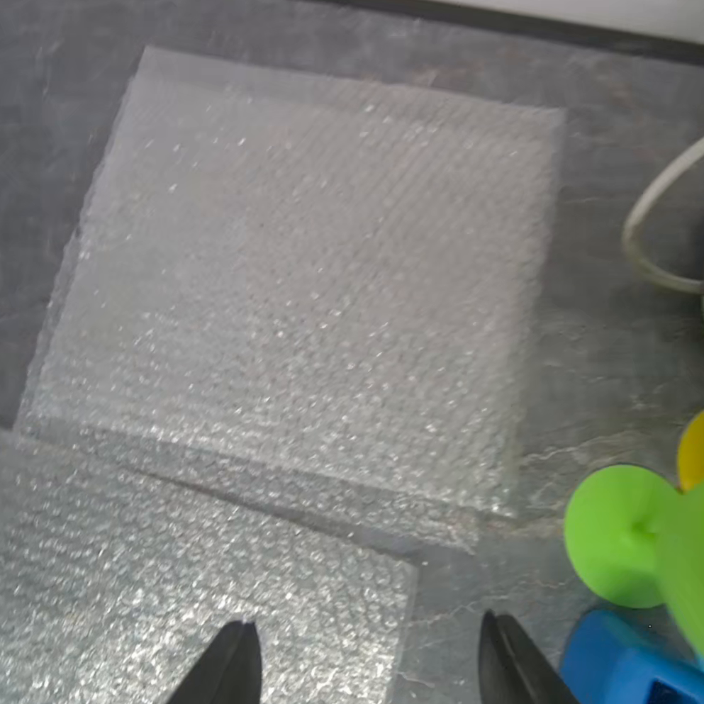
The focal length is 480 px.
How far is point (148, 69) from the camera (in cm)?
35.1
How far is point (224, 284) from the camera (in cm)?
31.3
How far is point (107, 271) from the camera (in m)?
0.32
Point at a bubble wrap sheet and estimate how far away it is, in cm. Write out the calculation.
Location: (294, 315)
Edges: (74, 258), (528, 331)
Size in the image = sqrt((528 - 74)**2 + (331 - 258)**2) = 460 px
Real size ~ 30.8 cm
Distance = focal length * real size / size in the image = 480 * 30.8 / 460 = 32.1 cm
